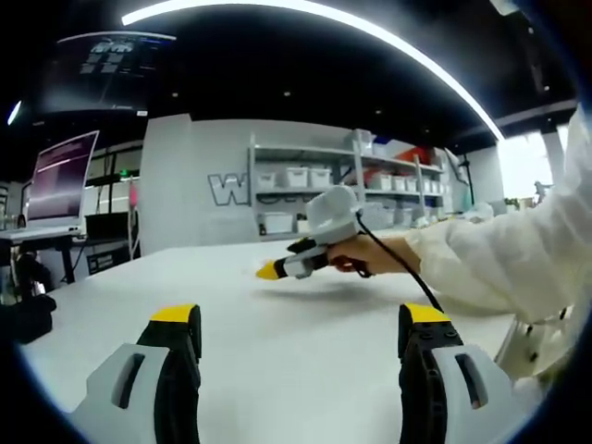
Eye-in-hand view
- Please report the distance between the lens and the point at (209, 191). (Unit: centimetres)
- roughly 249.9 centimetres
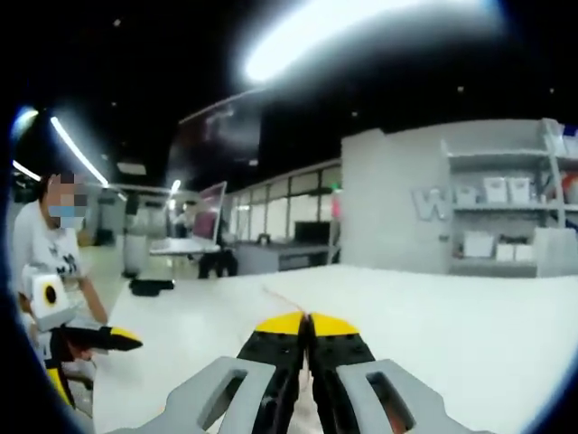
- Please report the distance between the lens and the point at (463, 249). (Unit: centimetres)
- roughly 160.6 centimetres
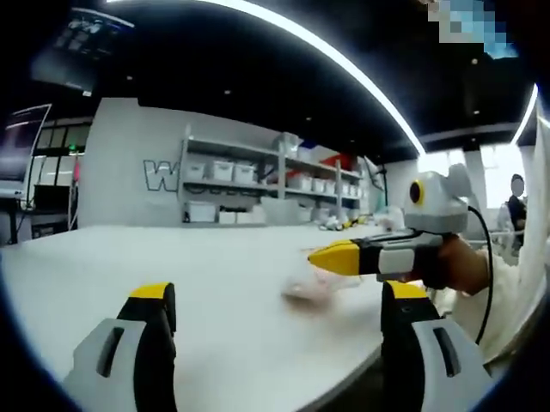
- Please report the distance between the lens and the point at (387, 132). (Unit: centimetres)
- roughly 355.0 centimetres
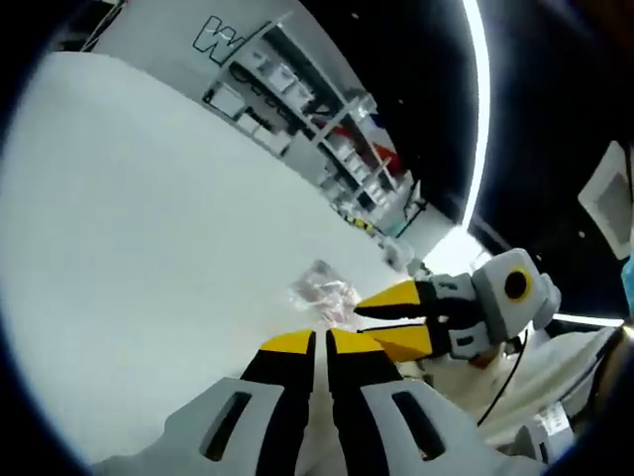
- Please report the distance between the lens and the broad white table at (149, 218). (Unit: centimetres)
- roughly 10.5 centimetres
